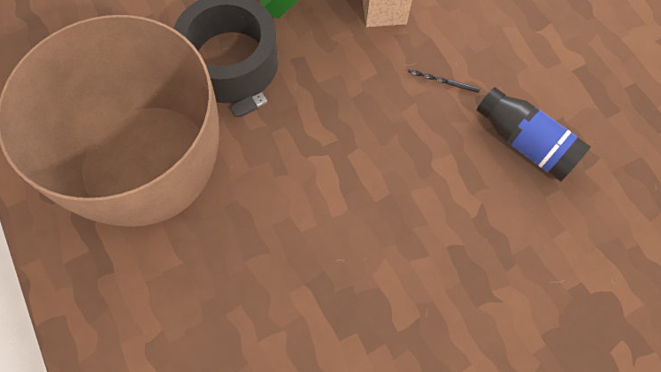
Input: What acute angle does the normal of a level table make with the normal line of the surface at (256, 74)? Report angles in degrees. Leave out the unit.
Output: 90
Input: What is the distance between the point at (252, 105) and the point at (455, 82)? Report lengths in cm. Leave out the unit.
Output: 22
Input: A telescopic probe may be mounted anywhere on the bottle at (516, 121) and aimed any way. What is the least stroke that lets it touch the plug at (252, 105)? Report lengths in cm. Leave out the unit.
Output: 22
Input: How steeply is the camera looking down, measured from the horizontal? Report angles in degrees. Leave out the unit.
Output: 68
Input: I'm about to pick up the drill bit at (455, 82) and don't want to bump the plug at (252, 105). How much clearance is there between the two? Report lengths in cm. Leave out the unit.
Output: 16
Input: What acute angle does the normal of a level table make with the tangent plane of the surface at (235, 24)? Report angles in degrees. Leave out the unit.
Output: 0
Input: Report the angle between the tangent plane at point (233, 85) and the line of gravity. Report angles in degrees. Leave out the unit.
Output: 0
